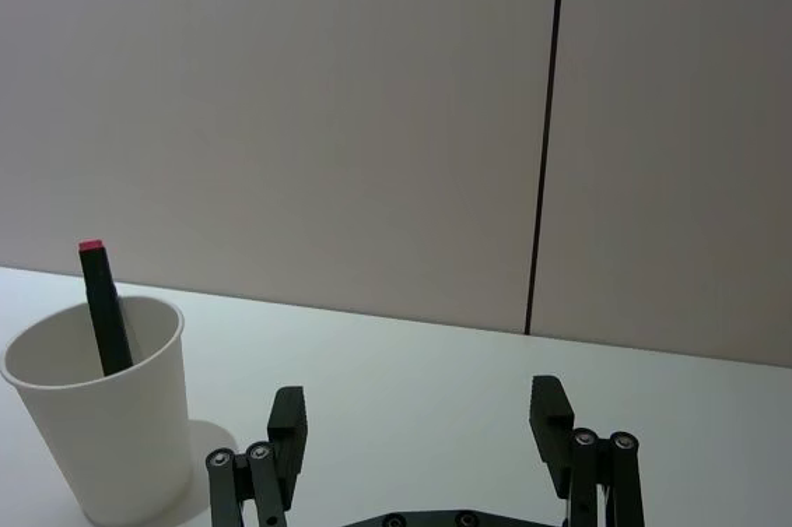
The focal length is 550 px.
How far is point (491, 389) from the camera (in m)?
0.447
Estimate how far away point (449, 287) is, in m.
0.517
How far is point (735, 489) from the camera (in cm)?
36.1
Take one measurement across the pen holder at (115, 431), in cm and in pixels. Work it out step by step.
True span ~ 13.2 cm
Opposite edges: (69, 308), (180, 492)
Span in the image = sqrt((180 - 69)**2 + (492 - 308)**2) = 215 px
